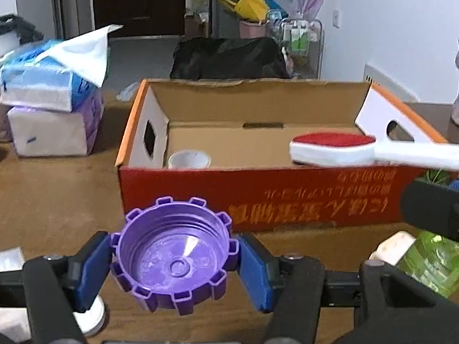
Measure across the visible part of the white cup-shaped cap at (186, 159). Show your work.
True span ≈ 4.5 cm
Endpoints: (168, 159), (210, 159)
Span in pixels = 210 − 168 = 42 px
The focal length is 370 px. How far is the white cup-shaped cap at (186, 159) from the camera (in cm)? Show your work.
Depth = focal length × true span / span in pixels = 370 × 4.5 / 42 = 39.6 cm
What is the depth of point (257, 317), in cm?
24.1
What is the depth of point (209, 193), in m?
0.298
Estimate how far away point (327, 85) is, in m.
0.484
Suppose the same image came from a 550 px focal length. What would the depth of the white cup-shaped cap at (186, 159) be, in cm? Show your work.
Depth = focal length × true span / span in pixels = 550 × 4.5 / 42 = 58.9 cm
